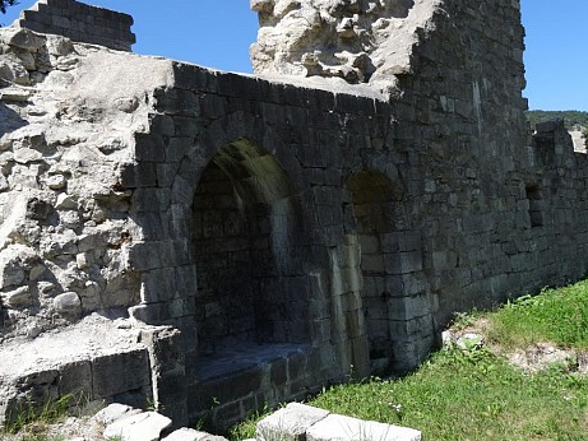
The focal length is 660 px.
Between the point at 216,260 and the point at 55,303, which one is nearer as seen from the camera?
the point at 55,303

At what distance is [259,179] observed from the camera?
730cm

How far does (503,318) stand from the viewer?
30.1 ft

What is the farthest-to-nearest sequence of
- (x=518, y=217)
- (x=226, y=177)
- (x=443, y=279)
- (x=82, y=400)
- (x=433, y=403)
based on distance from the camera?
(x=518, y=217), (x=443, y=279), (x=226, y=177), (x=433, y=403), (x=82, y=400)

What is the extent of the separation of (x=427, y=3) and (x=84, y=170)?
20.8 ft

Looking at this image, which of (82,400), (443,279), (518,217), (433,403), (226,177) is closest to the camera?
(82,400)

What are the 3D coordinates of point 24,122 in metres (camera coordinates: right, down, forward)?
(-2.29, -0.83, 5.63)

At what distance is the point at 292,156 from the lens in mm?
7025

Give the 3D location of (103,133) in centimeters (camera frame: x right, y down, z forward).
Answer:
(-165, -76, 575)

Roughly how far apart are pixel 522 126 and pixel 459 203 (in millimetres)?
3113

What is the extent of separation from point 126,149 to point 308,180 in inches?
89.9

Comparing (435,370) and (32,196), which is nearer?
(32,196)

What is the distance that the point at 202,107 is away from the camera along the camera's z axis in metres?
6.09

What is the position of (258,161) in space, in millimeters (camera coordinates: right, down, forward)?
(-383, -639, 7085)

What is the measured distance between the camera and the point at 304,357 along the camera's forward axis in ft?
22.6

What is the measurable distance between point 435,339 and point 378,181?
2.28m

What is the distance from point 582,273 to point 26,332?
37.7ft

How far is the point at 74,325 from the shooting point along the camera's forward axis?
521 centimetres

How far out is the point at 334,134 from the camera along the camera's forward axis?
25.0 feet

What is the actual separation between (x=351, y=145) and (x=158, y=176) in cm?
292

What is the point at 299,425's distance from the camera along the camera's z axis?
4.74 meters

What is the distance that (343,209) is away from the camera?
25.3 ft

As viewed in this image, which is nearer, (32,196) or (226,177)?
(32,196)
